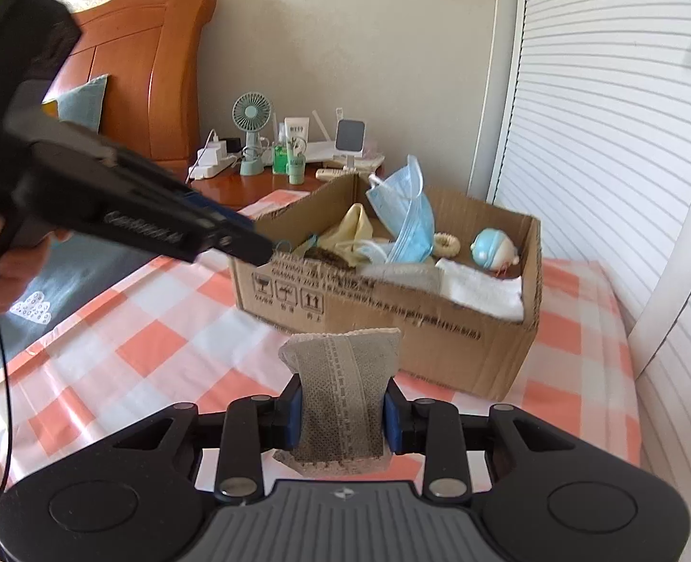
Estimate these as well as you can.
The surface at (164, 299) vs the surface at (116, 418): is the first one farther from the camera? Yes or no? yes
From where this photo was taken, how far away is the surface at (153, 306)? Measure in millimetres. Approximately 332 mm.
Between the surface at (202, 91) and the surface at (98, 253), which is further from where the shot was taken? It would be the surface at (202, 91).
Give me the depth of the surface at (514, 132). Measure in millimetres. The camera is 819 mm from the surface at (514, 132).
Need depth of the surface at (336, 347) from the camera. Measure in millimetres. Roughly 129 mm.
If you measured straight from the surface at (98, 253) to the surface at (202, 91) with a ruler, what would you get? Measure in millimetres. roughly 623 mm
